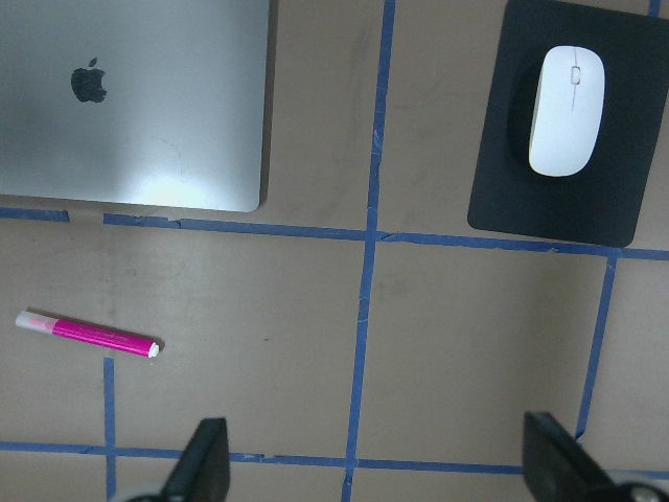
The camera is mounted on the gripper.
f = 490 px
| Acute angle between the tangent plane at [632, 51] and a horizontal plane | 0 degrees |
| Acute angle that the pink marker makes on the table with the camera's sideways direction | 14 degrees |
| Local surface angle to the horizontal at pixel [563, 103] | 2 degrees |
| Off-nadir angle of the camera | 11 degrees |
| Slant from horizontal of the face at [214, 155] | 0 degrees |
